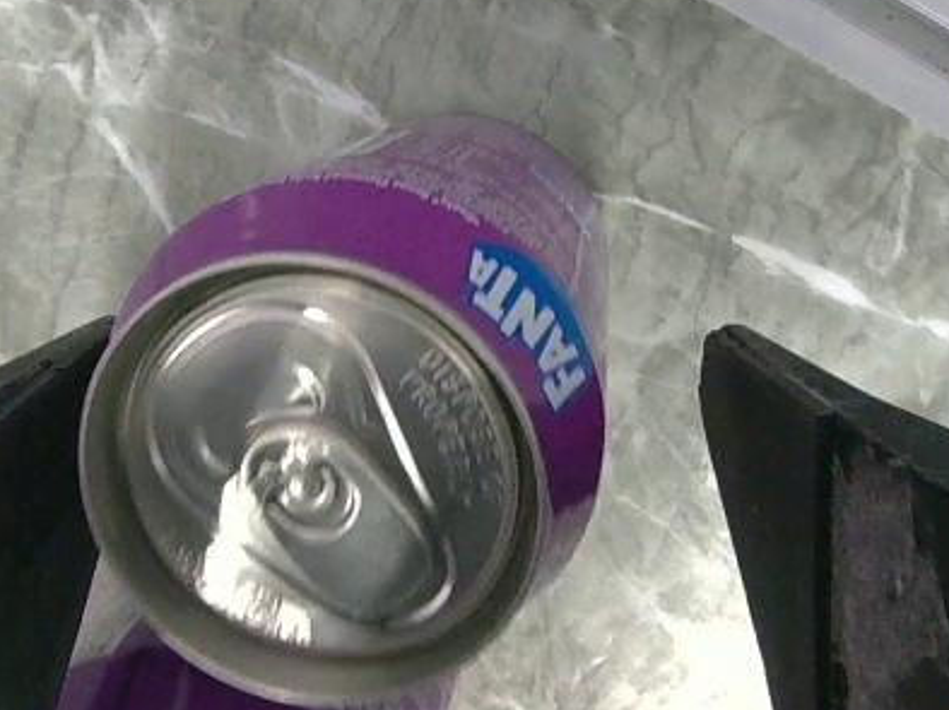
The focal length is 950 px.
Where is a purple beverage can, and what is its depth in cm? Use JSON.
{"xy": [345, 436], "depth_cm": 10.1}
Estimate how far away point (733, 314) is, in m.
0.21
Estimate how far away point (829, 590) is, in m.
0.10
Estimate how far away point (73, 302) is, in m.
0.23
